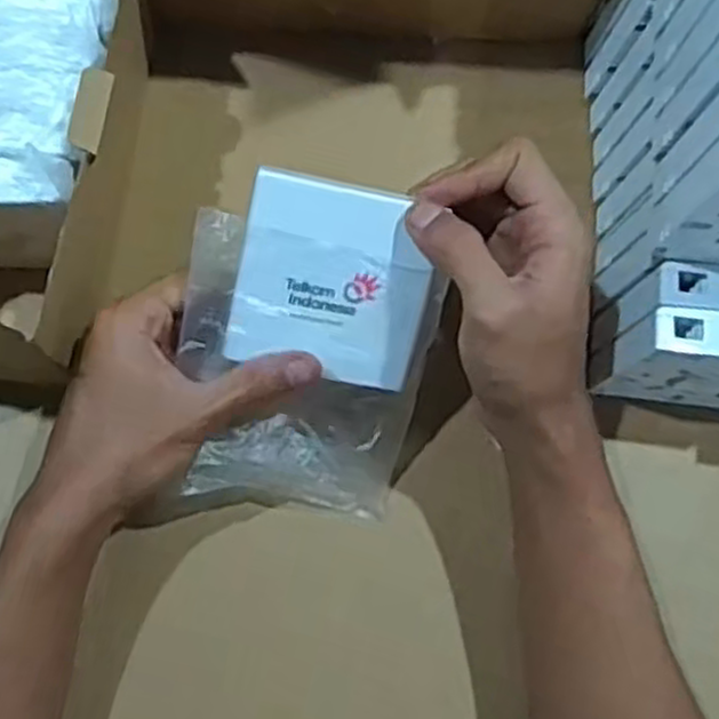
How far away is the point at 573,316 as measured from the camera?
0.355 meters

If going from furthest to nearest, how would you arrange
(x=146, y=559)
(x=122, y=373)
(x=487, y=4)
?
(x=487, y=4) > (x=146, y=559) > (x=122, y=373)

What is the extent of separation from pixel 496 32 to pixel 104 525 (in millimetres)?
336

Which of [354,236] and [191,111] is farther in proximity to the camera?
[191,111]

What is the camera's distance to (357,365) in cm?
38.5

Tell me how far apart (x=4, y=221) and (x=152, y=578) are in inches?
7.77

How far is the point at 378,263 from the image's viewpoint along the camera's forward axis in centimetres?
37.1

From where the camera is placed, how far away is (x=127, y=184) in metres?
0.463

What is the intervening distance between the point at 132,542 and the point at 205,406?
3.77 inches

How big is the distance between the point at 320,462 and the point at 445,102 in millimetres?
222

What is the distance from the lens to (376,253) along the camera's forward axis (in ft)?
1.212

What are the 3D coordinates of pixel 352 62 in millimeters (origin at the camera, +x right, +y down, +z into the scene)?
(-5, -191, 546)

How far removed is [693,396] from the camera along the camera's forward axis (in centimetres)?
44.1

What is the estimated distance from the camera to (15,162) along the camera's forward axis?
1.178ft

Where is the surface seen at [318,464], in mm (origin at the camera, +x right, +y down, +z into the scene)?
(-21, 51, 413)

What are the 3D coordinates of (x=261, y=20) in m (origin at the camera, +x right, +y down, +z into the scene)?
(-0.061, -0.210, 0.521)

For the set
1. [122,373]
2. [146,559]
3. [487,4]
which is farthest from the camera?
[487,4]

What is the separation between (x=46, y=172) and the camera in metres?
0.354

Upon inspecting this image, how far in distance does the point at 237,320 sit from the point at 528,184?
0.138m

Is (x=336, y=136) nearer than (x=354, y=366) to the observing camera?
No

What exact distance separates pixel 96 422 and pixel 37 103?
145 mm

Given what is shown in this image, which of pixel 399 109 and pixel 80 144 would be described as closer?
pixel 80 144

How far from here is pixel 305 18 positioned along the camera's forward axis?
0.513 metres
